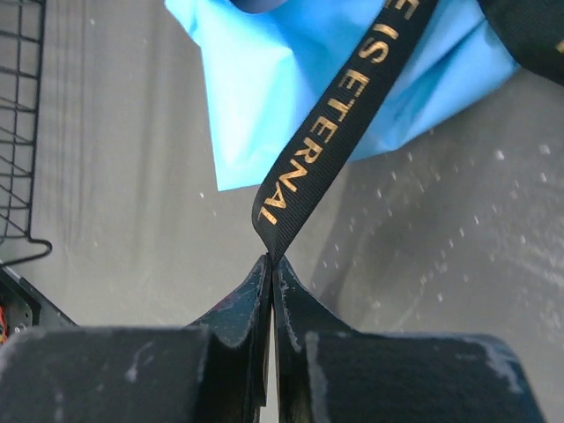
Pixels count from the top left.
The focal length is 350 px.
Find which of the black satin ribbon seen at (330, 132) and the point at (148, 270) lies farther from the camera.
point at (148, 270)
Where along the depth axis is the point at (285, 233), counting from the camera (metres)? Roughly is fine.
0.12
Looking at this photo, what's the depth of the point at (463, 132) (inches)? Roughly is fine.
6
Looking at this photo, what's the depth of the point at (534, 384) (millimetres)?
155
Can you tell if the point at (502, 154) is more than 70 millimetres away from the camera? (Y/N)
Y
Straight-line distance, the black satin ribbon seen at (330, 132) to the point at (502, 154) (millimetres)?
88
